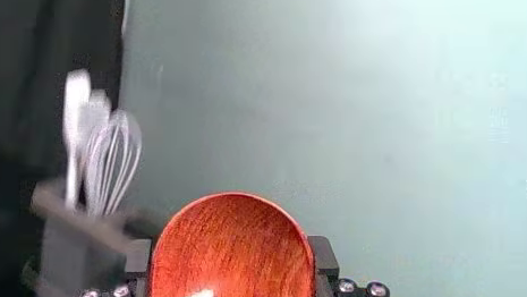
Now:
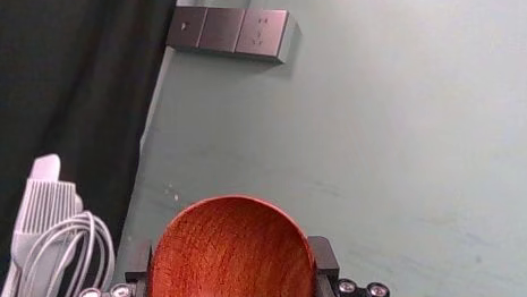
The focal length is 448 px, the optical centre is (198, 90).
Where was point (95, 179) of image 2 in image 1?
[87, 62]
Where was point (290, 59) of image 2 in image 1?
out of view
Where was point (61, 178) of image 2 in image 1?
[58, 65]
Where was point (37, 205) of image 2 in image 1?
[81, 117]
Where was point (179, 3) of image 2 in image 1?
out of view
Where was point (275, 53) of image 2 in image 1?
out of view
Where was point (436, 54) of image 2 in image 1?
out of view
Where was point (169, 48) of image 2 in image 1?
out of view
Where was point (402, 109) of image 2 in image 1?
out of view
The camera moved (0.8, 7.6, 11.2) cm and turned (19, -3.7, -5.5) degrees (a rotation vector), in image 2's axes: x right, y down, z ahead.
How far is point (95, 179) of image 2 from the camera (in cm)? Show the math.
Same point in image 1: (87, 62)
Lens distortion: small
Corrected for the turn = (87, 62) rotated by (-19, 3.7, 5.5) degrees = (110, 203)
Parallax in y = 203 - 179 = 24 px
Pixels from centre = 203 - 90 = 113 px
Depth = (focal length × move down - pixels from centre × move ahead) / parallax = (448 × 7.6 - 113 × 11.2) / 24 = (3404.8 - 1265.6) / 24 = 2139.2 / 24 = 89.1 cm
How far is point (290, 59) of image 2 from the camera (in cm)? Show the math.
Same point in image 1: out of view, so can't triangulate
Depth by eye ≈ 79.2 cm
